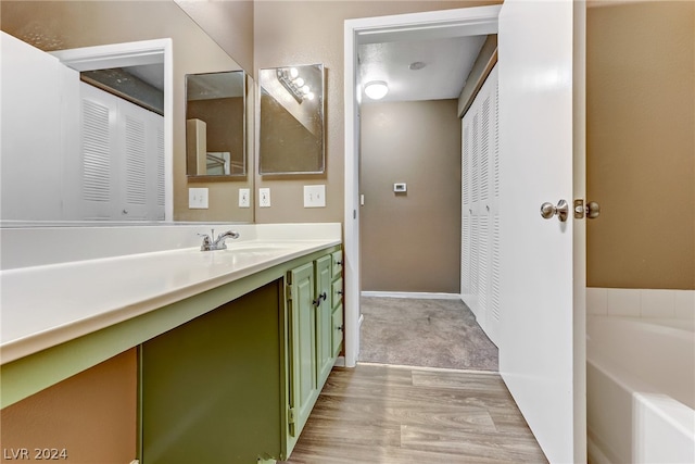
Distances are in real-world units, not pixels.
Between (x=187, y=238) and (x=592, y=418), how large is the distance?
166 cm

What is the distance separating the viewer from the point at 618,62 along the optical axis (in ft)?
4.36

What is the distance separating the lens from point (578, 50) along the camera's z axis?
2.90 ft

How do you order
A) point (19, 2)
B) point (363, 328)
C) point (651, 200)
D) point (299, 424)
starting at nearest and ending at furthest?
point (19, 2) < point (299, 424) < point (651, 200) < point (363, 328)

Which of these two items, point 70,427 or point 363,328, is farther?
point 363,328

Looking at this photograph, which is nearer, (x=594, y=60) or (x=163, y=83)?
(x=163, y=83)

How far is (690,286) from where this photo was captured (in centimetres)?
130

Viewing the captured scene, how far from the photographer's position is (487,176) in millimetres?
2264

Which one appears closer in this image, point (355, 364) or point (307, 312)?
point (307, 312)

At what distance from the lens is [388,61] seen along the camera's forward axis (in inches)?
101

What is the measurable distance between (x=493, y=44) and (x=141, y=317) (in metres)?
2.55

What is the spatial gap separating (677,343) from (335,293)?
4.61ft

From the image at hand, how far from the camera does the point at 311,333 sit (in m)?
1.16

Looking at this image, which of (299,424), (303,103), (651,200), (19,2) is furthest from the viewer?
(303,103)

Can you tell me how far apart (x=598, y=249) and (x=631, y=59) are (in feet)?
2.80

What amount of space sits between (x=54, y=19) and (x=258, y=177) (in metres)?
1.11

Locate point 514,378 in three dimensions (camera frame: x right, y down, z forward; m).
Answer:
(0.78, 0.68, 1.39)

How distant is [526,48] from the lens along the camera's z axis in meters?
1.25

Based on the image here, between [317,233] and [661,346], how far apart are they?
1588mm

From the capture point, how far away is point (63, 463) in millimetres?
732

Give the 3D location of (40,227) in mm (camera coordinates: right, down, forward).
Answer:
(-756, -11, 733)

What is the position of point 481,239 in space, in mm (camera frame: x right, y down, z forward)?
(1083, 61, 2400)

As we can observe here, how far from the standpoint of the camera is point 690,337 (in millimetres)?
1148
